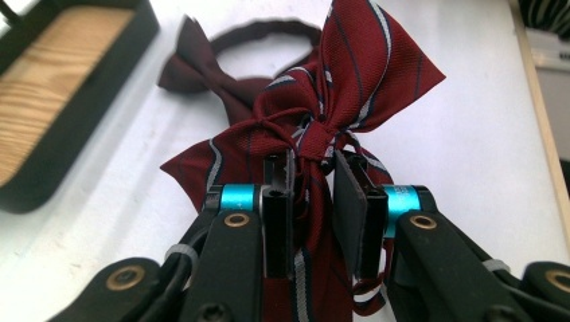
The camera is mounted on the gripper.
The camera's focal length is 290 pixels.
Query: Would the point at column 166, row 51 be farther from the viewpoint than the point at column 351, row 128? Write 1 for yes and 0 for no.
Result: 1
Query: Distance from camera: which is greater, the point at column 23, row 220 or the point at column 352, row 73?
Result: point at column 23, row 220
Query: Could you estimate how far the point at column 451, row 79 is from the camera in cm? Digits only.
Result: 22.2
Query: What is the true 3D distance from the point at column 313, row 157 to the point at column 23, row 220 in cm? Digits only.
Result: 19.6
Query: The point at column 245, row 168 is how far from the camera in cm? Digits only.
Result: 11.3
